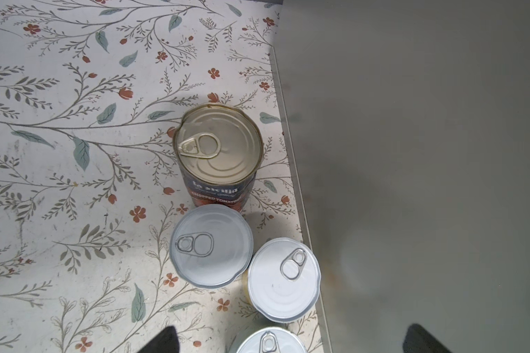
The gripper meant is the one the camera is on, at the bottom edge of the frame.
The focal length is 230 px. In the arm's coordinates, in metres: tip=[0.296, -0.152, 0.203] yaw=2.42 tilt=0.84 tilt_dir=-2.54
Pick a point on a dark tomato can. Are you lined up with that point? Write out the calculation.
Dark tomato can: pixel (218, 152)
Spot straight below the gripper: (246, 311)
Gap right in the image: about -0.040 m
Gap up in the image: about 0.123 m
Image right, in the arm's axes = (cos(yaw), sin(yaw)) = (cos(2.42), sin(2.42)) = (-0.751, 0.661)
Image up, in the arm's axes = (-sin(yaw), cos(yaw)) = (-0.661, -0.751)
Move = gap right * image right + gap up * image up = -0.040 * (-0.751, 0.661) + 0.123 * (-0.661, -0.751) = (-0.051, -0.119) m
Target = tip + move = (0.296, -0.152) + (-0.051, -0.119) = (0.245, -0.271) m
Length of the move = sqrt((-0.051)^2 + (-0.119)^2) = 0.129 m
Lined up (within 0.02 m)? 0.129 >= 0.02, so no
